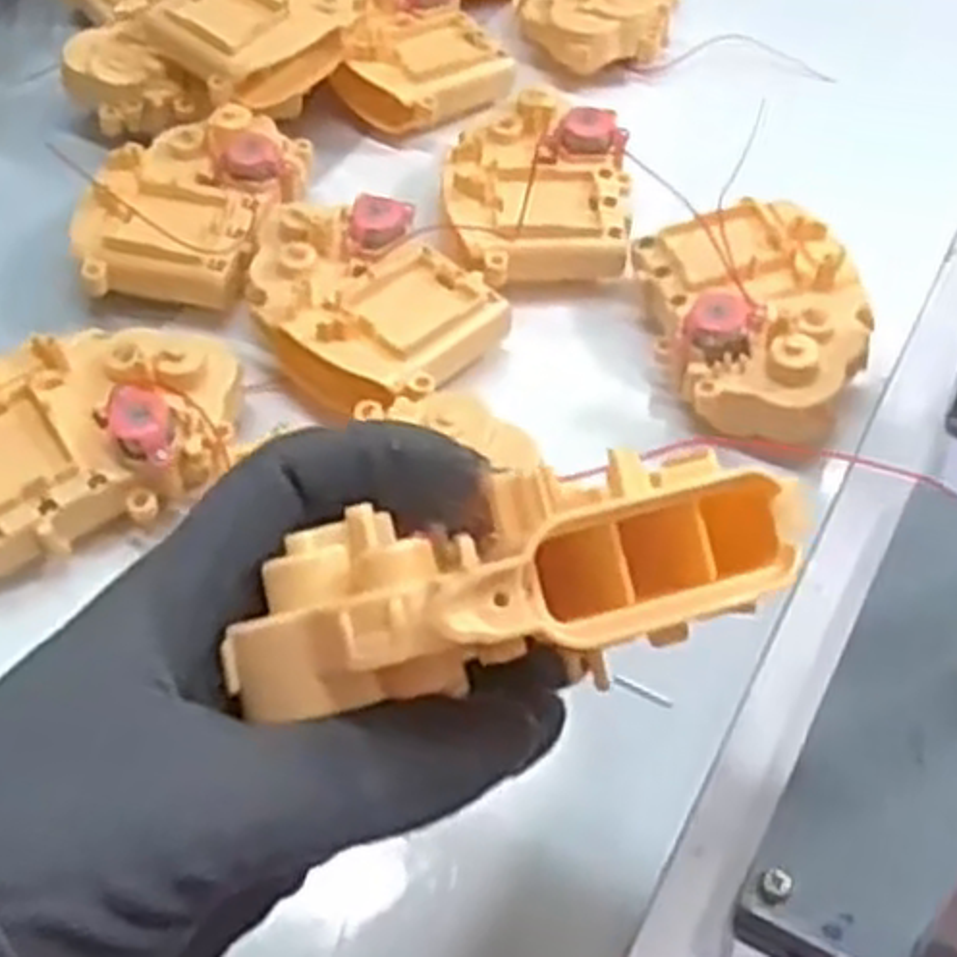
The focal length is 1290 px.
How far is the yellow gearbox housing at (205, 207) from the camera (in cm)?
50.7
